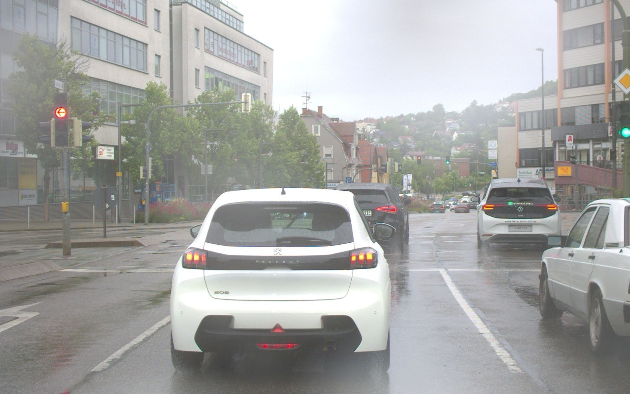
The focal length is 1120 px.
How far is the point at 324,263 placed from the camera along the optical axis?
315 inches

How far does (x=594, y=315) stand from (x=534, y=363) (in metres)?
1.02

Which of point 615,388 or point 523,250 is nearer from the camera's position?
point 615,388

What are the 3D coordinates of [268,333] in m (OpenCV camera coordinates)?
(-0.31, 0.99, 7.95)

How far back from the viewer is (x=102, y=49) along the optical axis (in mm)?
74106

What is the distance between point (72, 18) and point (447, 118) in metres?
63.7

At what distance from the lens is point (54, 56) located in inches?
2288

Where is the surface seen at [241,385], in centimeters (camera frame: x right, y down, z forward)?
(-50, 135, 792)

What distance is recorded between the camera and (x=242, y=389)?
788cm

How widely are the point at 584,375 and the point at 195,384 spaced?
3071 mm

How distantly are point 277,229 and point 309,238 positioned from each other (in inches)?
9.6

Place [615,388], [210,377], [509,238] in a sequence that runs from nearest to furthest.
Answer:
[210,377], [615,388], [509,238]

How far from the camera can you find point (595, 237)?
34.0 ft

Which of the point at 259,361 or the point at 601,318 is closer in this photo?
the point at 259,361

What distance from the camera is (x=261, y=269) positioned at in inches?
314

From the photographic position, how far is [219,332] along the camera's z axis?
7.90 meters

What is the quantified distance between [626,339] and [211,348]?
11.0 ft

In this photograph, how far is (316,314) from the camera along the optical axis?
791cm

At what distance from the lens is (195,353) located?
26.3 ft

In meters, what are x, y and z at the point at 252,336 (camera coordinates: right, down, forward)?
(-0.43, 1.00, 7.91)

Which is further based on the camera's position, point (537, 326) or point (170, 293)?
point (537, 326)

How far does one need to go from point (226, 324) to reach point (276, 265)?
1.78ft

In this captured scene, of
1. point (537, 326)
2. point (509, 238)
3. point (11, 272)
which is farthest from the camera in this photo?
point (509, 238)
